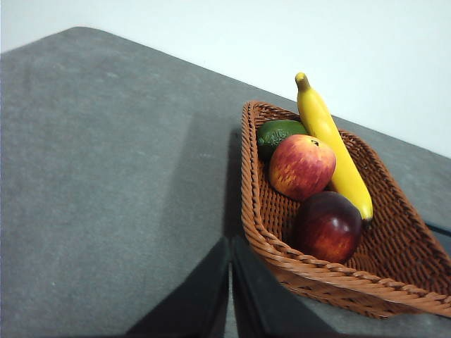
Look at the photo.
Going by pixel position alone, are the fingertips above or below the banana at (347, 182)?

The fingertips appear below the banana at (347, 182) in the picture.

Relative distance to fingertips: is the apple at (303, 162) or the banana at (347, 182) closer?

Looks like the apple.

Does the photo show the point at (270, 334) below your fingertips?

Yes.

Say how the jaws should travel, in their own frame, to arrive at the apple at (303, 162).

You'd move 7.4 cm to the right, 3.8 cm down and 20.9 cm forward.

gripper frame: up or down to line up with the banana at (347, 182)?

You'd move down.

